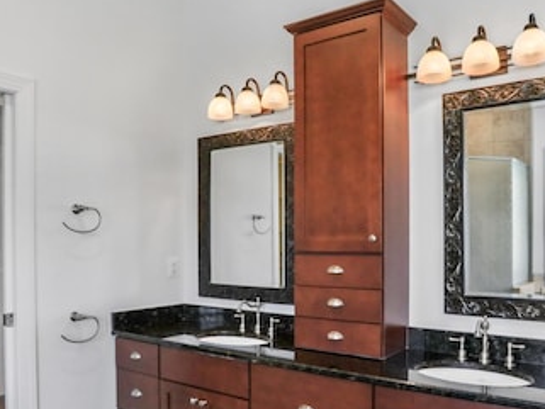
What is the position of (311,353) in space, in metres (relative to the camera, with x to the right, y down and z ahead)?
(0.18, 0.68, 2.27)

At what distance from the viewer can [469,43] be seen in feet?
7.52

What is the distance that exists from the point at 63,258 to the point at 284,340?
1.23 m

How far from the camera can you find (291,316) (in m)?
2.79

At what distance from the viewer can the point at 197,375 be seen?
245 centimetres

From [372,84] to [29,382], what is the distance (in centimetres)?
215

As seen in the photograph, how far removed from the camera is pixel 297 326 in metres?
2.38

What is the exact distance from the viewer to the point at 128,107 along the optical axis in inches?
120

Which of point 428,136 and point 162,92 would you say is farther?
point 162,92

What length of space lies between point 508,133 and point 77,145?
2.14 metres

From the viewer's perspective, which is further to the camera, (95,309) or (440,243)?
(95,309)

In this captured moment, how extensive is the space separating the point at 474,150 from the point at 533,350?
2.87 feet

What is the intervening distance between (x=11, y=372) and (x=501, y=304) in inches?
90.9

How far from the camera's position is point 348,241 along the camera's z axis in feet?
7.31

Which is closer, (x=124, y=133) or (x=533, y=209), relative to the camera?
(x=533, y=209)

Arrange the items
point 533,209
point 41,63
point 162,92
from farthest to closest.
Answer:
1. point 162,92
2. point 41,63
3. point 533,209

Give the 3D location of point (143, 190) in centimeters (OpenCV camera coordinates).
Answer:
(-78, -8, 310)

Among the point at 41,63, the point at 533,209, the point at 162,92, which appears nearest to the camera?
the point at 533,209

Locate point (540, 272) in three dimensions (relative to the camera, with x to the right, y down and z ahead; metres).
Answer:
(1.10, 0.28, 2.08)

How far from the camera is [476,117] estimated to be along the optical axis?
2260 mm

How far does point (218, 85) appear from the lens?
323 centimetres

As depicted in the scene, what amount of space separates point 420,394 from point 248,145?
174cm

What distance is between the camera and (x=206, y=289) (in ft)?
10.4
